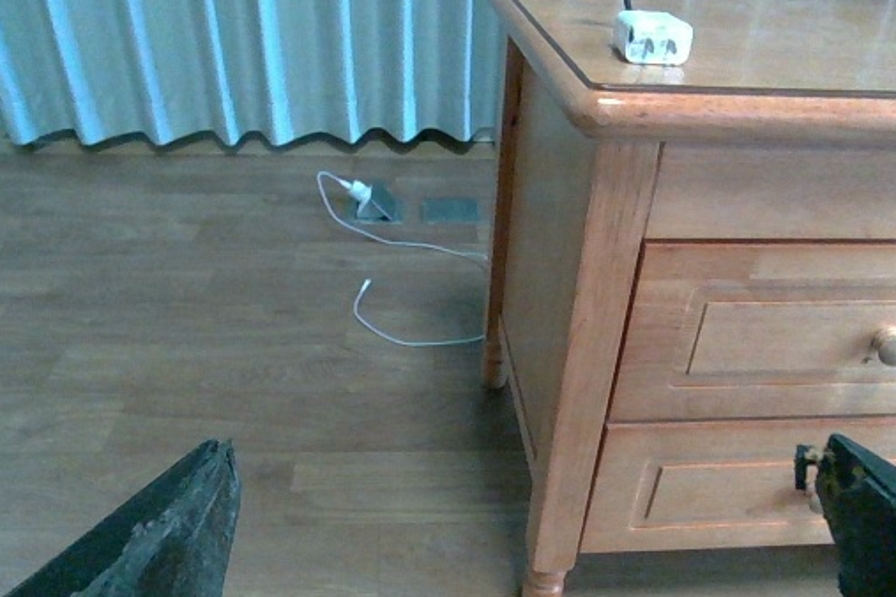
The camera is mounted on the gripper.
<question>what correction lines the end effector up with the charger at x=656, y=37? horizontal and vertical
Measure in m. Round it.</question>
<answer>right 0.11, up 0.01</answer>
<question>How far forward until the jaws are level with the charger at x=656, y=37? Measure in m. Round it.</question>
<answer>0.36</answer>
